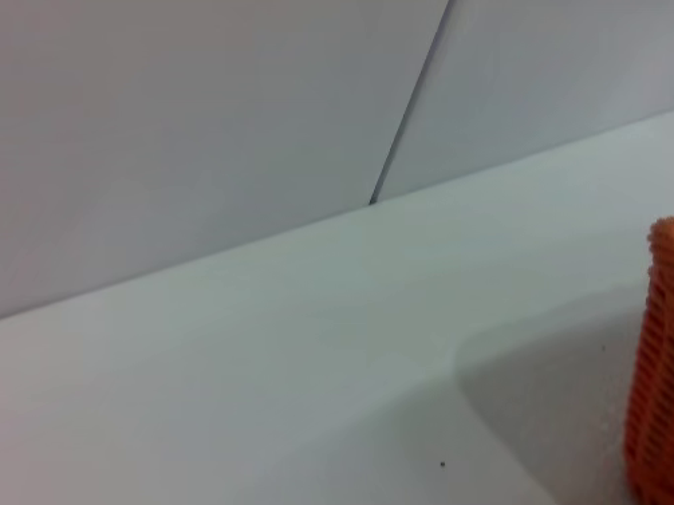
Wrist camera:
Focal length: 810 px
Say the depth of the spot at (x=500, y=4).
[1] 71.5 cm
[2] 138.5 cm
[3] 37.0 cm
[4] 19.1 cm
3
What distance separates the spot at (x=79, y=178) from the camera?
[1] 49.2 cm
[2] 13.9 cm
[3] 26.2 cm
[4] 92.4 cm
3
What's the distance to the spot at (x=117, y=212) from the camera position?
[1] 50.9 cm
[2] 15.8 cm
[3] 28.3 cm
3
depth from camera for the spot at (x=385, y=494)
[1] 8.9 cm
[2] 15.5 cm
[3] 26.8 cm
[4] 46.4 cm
3
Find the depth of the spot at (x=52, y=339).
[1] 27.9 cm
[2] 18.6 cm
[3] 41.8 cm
1
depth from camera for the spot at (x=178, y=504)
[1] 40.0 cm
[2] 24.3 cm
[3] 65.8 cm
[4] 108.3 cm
2
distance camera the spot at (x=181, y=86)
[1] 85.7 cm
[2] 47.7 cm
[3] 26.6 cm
3
